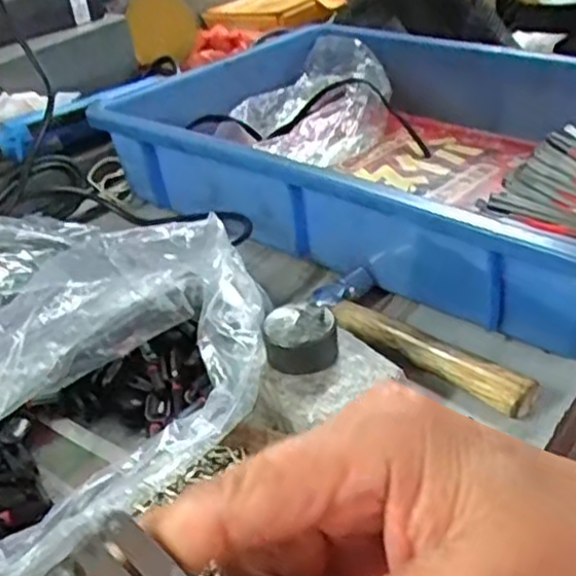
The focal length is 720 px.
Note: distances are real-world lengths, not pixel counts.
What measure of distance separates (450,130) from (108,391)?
42.1 centimetres

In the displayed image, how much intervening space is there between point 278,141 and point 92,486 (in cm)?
39.6

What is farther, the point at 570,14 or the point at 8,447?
the point at 570,14

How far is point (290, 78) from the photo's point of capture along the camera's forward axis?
29.16 inches

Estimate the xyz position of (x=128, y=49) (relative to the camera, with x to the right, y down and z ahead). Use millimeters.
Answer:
(-154, -229, 736)

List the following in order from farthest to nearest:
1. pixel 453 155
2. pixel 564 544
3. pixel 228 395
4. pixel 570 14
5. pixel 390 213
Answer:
pixel 570 14 > pixel 453 155 > pixel 390 213 > pixel 228 395 > pixel 564 544

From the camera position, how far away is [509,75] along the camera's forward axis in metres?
0.622

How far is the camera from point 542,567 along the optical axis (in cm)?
14.3

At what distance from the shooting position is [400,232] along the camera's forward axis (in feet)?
1.400

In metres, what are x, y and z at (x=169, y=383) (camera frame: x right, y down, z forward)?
(-0.064, 0.052, 0.393)

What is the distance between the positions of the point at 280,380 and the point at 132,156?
29.0cm

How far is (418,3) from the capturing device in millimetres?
733

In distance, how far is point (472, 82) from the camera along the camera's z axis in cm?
65.3

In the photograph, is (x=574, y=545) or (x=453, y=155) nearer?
(x=574, y=545)

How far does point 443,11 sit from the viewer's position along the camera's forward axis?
0.734 m

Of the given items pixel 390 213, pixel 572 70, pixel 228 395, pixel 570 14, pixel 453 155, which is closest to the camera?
pixel 228 395

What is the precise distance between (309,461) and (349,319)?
0.280 meters

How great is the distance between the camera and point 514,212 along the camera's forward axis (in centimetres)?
47.8

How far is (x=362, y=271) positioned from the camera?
463 millimetres

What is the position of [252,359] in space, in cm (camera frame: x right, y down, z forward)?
(-1.8, 3.7, 36.7)

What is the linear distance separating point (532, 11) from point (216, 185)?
0.522m

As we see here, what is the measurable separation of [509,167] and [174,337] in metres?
0.348

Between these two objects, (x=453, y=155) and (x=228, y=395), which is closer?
(x=228, y=395)
